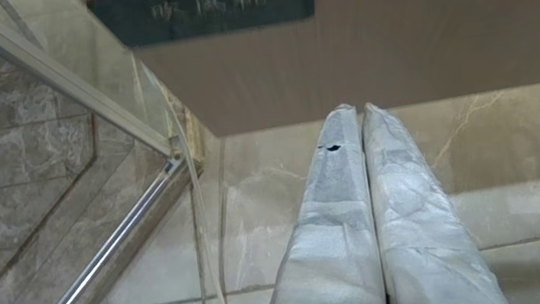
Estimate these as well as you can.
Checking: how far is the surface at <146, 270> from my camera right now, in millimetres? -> 639 millimetres.
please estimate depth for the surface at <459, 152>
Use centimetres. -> 65.3 centimetres.
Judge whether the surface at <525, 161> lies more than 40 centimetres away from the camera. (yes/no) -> Yes.
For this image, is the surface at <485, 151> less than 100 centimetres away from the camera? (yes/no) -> Yes.
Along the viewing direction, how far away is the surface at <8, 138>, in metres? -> 0.680 metres.
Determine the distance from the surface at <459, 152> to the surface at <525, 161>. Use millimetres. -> 92 millimetres.
